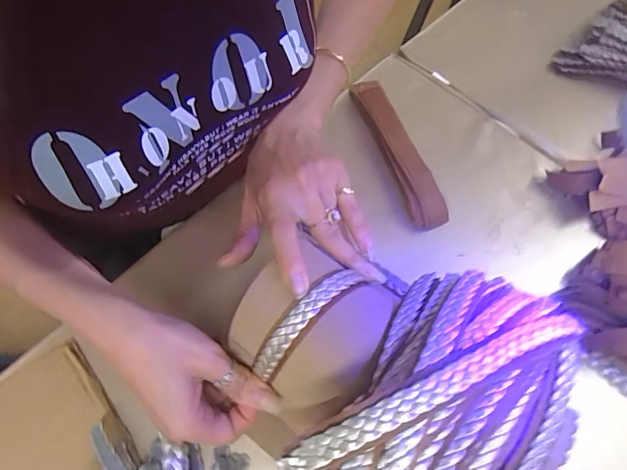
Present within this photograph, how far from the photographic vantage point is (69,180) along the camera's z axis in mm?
235

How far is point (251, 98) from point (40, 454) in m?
0.306

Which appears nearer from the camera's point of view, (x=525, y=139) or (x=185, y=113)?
(x=185, y=113)

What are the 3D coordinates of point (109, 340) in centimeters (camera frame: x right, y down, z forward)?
(-12.8, 6.7, 28.4)

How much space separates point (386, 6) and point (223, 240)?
25.8cm

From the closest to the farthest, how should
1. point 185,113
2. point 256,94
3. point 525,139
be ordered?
point 185,113
point 256,94
point 525,139

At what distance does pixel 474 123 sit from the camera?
0.482 meters

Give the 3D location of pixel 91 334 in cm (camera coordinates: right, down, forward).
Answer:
(-14.1, 6.3, 28.6)

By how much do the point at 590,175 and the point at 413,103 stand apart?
0.615ft

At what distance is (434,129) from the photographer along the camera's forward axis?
471 mm

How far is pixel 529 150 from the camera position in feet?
1.533

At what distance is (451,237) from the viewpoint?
1.394ft

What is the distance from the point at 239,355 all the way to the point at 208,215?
15.1 cm

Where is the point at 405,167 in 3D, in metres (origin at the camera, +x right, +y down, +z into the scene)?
(0.087, -0.064, 0.425)

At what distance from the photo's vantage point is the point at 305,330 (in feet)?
0.902

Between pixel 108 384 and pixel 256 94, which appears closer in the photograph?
pixel 256 94

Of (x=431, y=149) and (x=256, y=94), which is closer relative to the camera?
(x=256, y=94)

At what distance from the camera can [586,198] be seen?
425mm

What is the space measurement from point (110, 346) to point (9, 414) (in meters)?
0.146

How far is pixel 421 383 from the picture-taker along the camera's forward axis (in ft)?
0.717

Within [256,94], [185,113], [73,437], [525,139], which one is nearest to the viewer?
[185,113]

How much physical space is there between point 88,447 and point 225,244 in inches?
7.38

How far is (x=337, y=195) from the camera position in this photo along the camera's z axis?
0.326 m
